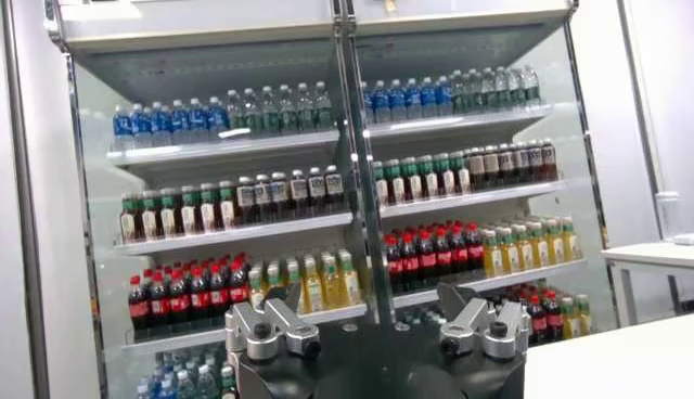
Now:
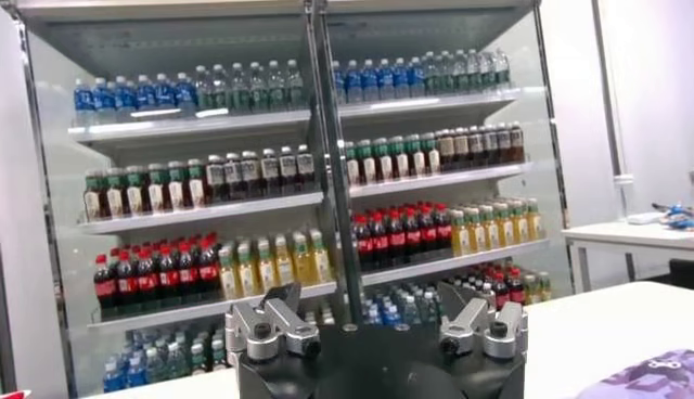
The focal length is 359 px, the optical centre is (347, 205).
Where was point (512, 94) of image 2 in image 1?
[542, 111]
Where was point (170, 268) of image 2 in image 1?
[202, 289]
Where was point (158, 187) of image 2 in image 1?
[191, 208]
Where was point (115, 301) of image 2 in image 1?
[148, 323]
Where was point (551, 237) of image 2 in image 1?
[589, 258]
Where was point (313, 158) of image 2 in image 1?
[342, 179]
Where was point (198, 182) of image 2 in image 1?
[229, 204]
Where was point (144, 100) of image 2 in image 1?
[178, 124]
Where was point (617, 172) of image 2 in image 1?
[655, 190]
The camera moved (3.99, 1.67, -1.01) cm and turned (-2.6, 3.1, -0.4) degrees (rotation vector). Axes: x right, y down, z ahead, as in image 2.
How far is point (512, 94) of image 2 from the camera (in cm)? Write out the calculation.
Same point in image 1: (542, 111)
Lens distortion: small
Without the rotation = (542, 111) rotated by (2.6, -3.1, 0.4) degrees = (521, 98)
Parallax in x = 521 - 512 = 9 px, too small to triangulate
Depth by eye ≈ 164.2 cm
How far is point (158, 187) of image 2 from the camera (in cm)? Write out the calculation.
Same point in image 1: (191, 208)
Lens distortion: small
Without the rotation = (191, 208) rotated by (2.6, -3.1, 0.4) degrees = (167, 190)
Parallax in x = 167 - 158 = 9 px, too small to triangulate
Depth by eye ≈ 133.0 cm
